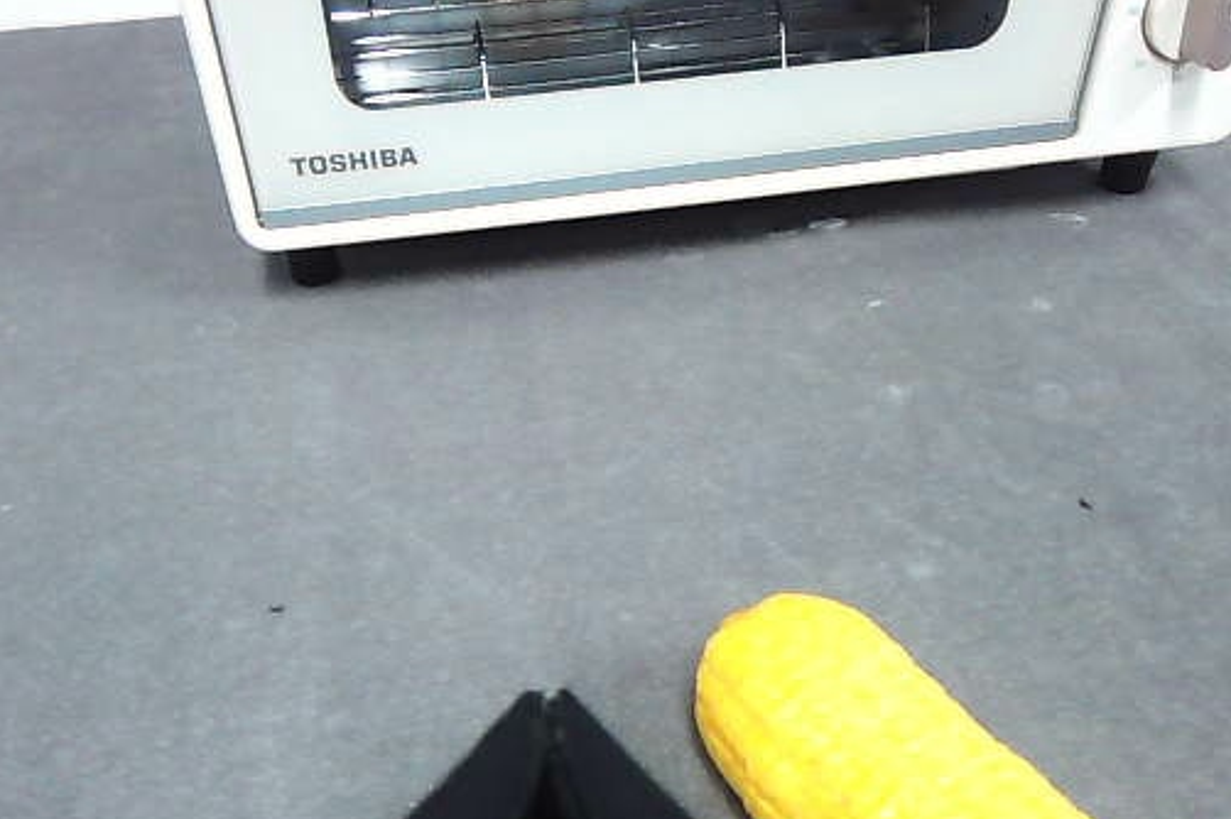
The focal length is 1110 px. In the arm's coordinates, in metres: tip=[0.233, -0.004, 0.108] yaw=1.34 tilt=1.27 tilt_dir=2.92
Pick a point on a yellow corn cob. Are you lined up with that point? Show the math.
Yellow corn cob: pixel (920, 810)
Spot straight below the gripper: below the picture
Gap right in the picture ~ 0.060 m
Gap up in the picture ~ 0.039 m
Picture right, in the arm's axes = (cos(yaw), sin(yaw)) = (cos(1.34), sin(1.34)) = (0.229, 0.973)
Picture up, in the arm's axes = (-sin(yaw), cos(yaw)) = (-0.973, 0.229)
Move = gap right * picture right + gap up * picture up = 0.060 * (0.229, 0.973) + 0.039 * (-0.973, 0.229) = (-0.024, 0.067) m
Target = tip + move = (0.233, -0.004) + (-0.024, 0.067) = (0.209, 0.063) m
Distance to move = sqrt((-0.024)**2 + 0.067**2) = 0.071 m
Lined up (within 0.02 m)? 0.071 >= 0.02, so no
